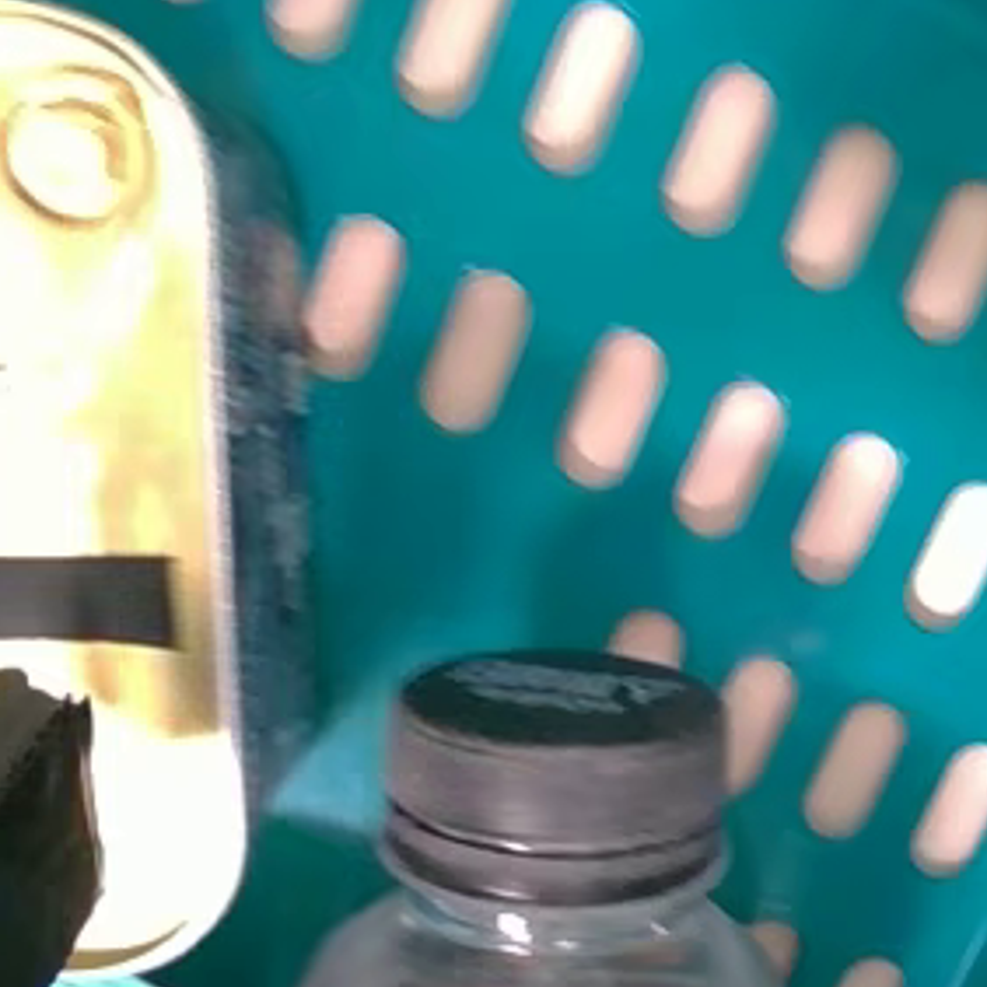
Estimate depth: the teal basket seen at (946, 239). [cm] 18.7 centimeters
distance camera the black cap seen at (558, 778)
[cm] 14.3 centimeters
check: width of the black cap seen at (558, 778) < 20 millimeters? Nope
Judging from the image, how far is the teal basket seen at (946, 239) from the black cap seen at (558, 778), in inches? 3.7 inches
